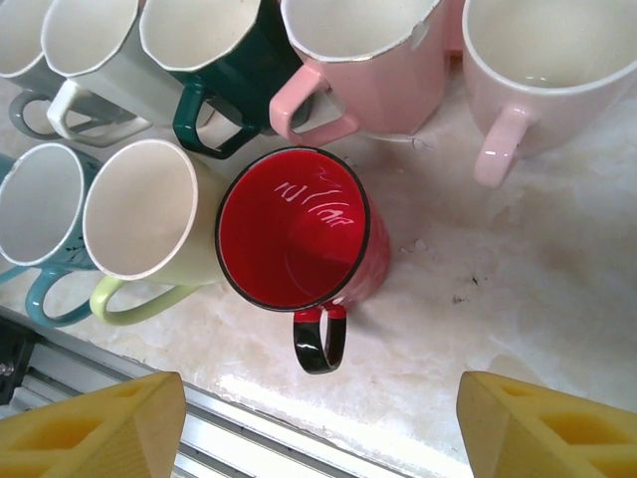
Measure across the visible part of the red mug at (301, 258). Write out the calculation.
Real size ≈ 8.0 cm
Edges: (251, 302), (369, 200)
Size in the image = sqrt((369 - 251)^2 + (302 - 200)^2) = 156 px
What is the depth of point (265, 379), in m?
0.285
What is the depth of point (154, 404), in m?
0.078
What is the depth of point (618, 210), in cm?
23.0
